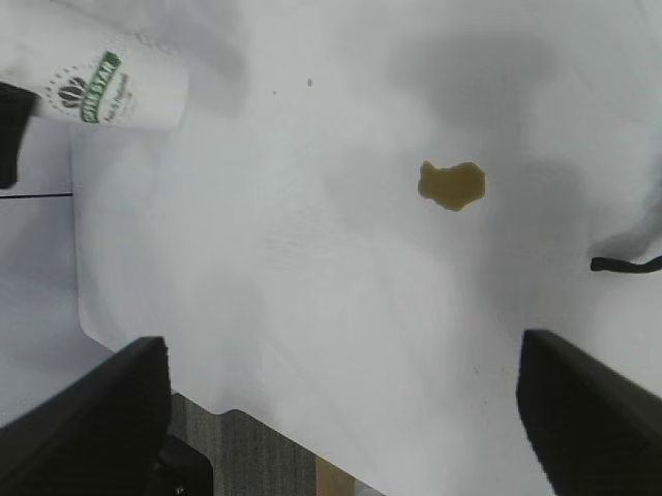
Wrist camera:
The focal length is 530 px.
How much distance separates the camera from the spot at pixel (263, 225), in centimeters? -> Close to 48.5 cm.
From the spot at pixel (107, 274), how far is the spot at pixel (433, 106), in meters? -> Just about 0.525 m.
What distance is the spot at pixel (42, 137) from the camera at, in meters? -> Depth: 0.767 m.
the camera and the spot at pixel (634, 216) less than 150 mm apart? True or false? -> False
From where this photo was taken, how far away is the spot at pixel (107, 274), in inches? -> 27.8 in from the camera.
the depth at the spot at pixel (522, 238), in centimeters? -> Its depth is about 32.1 cm.
